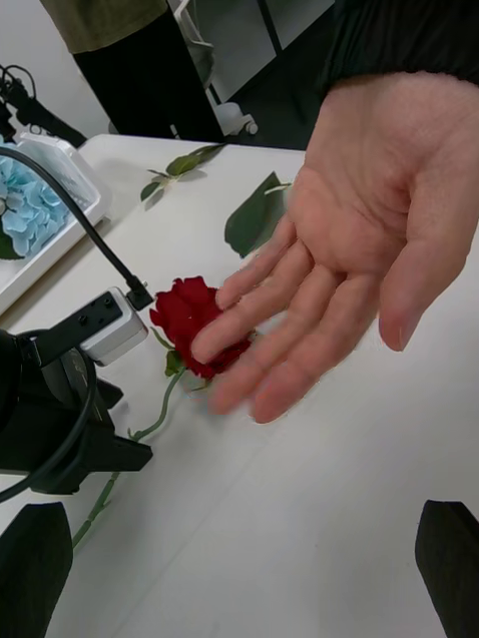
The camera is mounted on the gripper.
What is the true 3D distance from pixel (344, 525) to pixel (381, 262) in m? Roughly is fine. 0.16 m
What's nearer the camera in this picture, pixel (233, 298) or the red flower seen at (194, 314)? Pixel (233, 298)
Would you say pixel (344, 525) sits under 0.4 m away from the camera? Answer yes or no. Yes
Say the depth of pixel (388, 62). [m] Roughly is fine. 0.15 m
depth of pixel (314, 263)
[m] Roughly is fine. 0.21 m
am i right that pixel (443, 158) is further from camera than pixel (381, 262)
Answer yes or no. No
